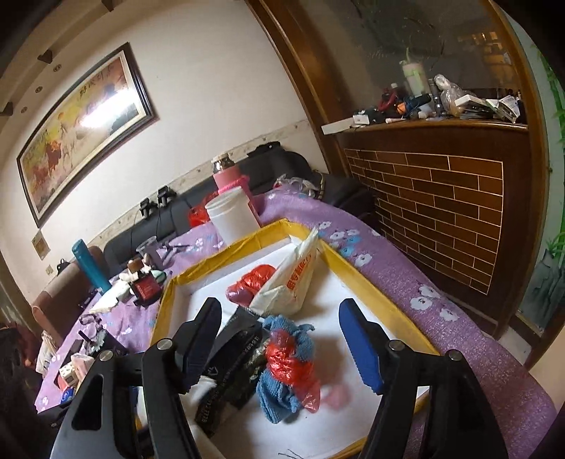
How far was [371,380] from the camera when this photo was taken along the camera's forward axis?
0.07 m

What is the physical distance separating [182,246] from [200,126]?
1.35 metres

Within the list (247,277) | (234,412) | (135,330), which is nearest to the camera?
(234,412)

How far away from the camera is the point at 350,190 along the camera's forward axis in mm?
1111

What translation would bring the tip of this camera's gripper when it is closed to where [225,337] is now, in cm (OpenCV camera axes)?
(-4.7, 4.3, 4.0)

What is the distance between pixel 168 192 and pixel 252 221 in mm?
1477

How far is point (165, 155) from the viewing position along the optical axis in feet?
4.94

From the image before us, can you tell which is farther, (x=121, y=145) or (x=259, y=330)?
(x=121, y=145)

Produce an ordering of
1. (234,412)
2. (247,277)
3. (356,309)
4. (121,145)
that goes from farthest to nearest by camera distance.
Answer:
(121,145) → (247,277) → (234,412) → (356,309)

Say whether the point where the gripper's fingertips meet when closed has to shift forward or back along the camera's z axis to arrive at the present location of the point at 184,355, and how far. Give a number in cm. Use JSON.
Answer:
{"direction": "back", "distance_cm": 5.9}

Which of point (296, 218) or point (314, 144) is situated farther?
point (314, 144)

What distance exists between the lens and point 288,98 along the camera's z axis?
1555 millimetres

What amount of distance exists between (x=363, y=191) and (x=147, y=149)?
1672 millimetres

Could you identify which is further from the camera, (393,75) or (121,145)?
(121,145)

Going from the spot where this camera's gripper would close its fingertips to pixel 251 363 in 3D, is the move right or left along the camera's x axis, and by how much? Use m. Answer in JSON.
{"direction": "left", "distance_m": 0.023}

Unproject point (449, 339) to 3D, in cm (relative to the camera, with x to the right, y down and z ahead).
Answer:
(12.6, 7.1, 11.2)

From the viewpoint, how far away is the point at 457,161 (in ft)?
1.56

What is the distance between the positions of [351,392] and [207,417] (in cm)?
11.5

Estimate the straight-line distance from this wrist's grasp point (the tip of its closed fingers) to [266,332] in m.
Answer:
0.06

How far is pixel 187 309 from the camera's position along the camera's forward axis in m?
0.31

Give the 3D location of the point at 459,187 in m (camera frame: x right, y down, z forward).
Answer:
(0.597, -0.187, 0.515)

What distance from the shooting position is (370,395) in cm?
11.6

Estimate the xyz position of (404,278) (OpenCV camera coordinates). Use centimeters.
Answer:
(12.4, 3.5, 18.7)

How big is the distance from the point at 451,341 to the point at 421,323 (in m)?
0.03

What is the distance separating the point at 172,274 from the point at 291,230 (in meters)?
0.31

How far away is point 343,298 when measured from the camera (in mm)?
208

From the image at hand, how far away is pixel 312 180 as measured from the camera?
143.2 centimetres
